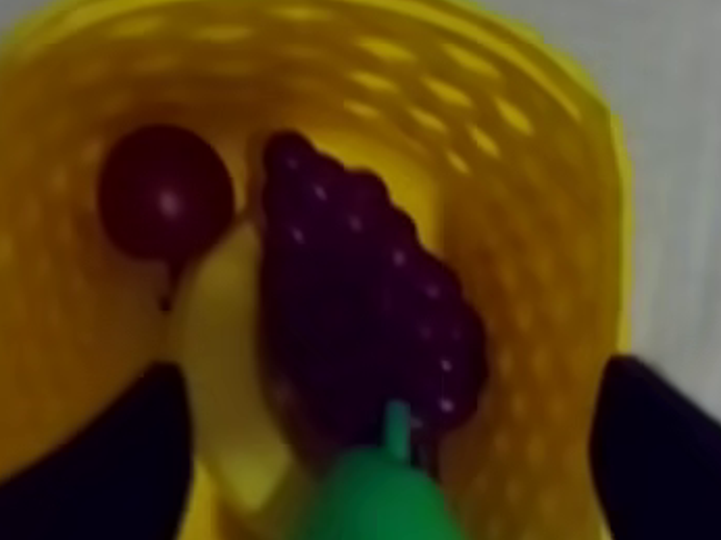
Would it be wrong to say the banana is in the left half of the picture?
No
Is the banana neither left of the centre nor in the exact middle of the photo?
No
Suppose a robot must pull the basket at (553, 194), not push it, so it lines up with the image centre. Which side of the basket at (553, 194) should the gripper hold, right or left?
Left
